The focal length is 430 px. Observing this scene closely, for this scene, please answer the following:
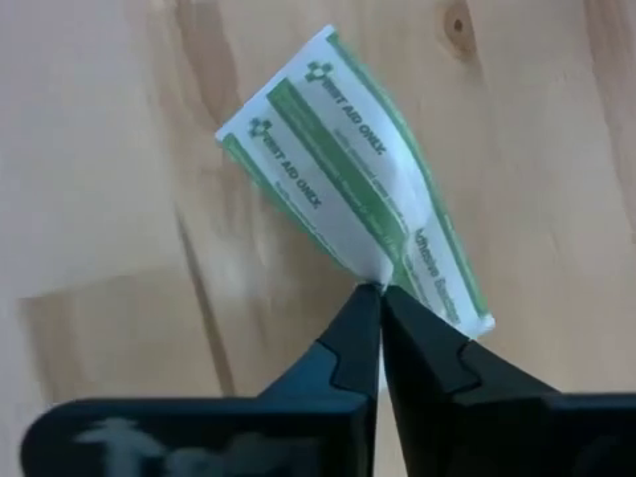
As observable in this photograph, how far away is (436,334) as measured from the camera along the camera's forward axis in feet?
0.253

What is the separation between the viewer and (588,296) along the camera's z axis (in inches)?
4.51

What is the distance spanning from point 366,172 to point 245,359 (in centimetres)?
5.8

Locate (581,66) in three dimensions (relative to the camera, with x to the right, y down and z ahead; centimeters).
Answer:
(7.3, -4.7, 11.3)

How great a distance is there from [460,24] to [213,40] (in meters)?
0.065

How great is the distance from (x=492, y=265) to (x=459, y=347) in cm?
5.0

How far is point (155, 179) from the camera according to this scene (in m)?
0.113

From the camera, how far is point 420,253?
11.0 centimetres

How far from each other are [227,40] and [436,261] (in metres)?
0.079

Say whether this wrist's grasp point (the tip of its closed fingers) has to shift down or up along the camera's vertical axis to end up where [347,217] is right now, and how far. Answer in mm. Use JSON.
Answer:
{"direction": "up", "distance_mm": 23}

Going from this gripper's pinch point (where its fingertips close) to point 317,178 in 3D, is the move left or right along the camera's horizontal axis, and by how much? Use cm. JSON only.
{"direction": "left", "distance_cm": 1.8}

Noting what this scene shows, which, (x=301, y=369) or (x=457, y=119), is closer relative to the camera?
(x=301, y=369)

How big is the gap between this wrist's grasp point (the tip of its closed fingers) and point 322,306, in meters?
0.018

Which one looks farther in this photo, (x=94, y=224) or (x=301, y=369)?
(x=94, y=224)

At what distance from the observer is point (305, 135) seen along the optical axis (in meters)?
0.106

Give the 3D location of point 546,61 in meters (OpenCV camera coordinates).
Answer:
(0.063, -0.048, 0.113)

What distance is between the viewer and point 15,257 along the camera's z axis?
4.46 inches

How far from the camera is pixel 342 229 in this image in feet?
0.355

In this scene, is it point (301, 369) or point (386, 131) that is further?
point (386, 131)

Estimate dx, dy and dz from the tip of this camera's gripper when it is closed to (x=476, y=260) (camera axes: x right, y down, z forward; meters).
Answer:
(0.025, -0.012, 0.006)

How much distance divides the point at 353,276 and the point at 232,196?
3.7 centimetres

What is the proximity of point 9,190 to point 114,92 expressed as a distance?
0.118 ft

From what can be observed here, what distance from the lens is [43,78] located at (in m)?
0.112

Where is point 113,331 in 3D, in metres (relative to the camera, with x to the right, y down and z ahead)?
(-0.052, 0.024, 0.114)

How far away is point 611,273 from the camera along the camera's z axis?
114 millimetres
